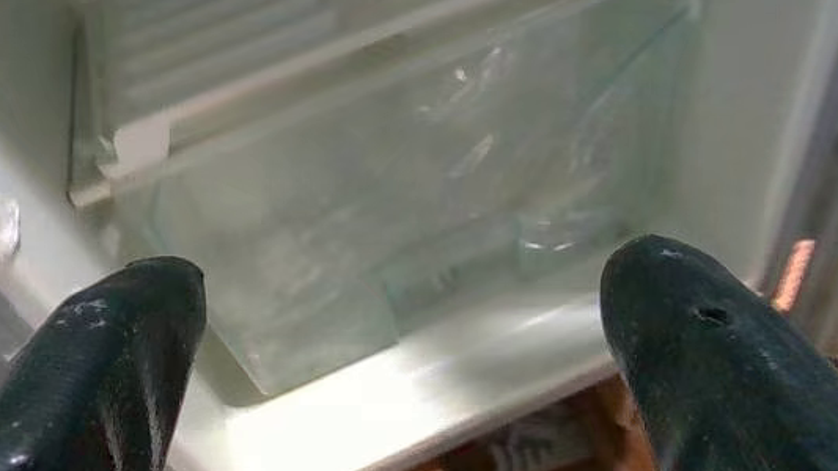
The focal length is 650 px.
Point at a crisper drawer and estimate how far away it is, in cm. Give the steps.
Position in the image: (426, 159)
Edge pixels: (115, 216), (693, 2)
Size in the image = √((693 − 115)² + (216 − 2)²) = 616 px
True size ≈ 35.4 cm
Depth = focal length × true size ÷ size in the image = 650 × 35.4 ÷ 616 = 37.4 cm
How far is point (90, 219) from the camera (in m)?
0.331
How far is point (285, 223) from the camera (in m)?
0.385
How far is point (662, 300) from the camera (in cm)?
8.4
